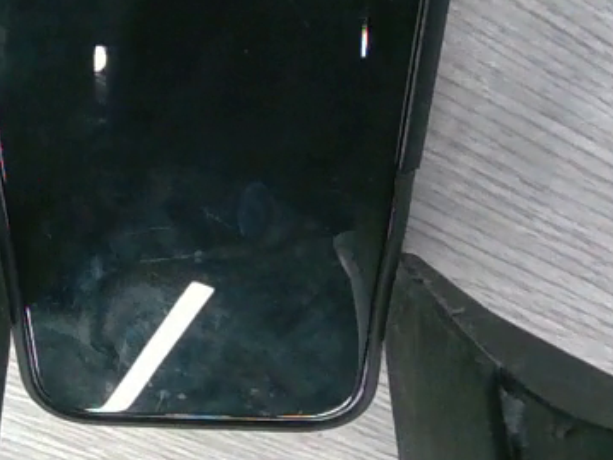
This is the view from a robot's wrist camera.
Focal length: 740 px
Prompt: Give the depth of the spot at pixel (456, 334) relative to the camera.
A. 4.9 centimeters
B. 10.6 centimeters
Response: B

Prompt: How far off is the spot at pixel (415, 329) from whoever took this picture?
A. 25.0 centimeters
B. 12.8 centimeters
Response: B

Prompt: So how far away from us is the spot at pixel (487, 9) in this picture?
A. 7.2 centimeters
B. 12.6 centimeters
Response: B

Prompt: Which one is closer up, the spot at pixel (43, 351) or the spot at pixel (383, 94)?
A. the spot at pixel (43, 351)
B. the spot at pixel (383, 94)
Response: B

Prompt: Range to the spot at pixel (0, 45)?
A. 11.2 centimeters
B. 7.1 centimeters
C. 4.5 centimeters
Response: A

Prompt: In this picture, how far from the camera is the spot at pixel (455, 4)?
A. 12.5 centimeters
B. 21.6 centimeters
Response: A

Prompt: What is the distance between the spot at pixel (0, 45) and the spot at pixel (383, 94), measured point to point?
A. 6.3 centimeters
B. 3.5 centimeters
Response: A

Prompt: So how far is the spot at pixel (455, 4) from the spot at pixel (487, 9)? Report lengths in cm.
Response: 0.6 centimeters

